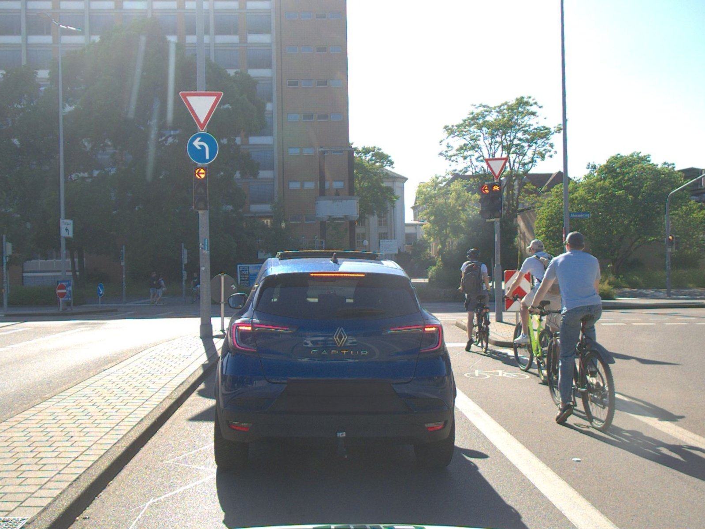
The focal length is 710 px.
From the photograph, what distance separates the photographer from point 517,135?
70.4m

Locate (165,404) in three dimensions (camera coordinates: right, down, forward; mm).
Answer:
(-1871, 1340, 7088)

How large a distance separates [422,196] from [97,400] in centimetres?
7254

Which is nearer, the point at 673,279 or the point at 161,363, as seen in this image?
the point at 161,363

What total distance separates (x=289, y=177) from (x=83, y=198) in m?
34.0

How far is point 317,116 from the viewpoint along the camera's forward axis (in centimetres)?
7974

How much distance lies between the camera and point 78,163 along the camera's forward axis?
4968cm

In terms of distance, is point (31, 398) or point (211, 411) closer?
point (211, 411)

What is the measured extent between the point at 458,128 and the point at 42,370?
62.6 metres

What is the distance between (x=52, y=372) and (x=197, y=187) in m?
52.6

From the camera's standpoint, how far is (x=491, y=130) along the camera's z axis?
69829mm

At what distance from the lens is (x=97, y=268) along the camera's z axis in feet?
214

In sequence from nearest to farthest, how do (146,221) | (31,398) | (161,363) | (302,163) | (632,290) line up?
(31,398) < (161,363) < (632,290) < (146,221) < (302,163)

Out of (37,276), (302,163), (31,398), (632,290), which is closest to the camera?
(31,398)

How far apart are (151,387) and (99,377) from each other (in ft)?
3.33

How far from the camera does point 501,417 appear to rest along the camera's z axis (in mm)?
7223

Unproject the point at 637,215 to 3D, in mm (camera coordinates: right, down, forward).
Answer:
(16508, -2710, 41731)

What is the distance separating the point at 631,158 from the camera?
45.7m

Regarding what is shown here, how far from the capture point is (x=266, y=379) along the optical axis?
4821mm

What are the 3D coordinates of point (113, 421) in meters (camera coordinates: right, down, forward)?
(-2.16, 1.35, 6.37)

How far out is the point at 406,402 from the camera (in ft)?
15.9

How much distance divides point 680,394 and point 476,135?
67592mm

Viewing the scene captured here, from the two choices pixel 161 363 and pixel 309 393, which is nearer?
pixel 309 393
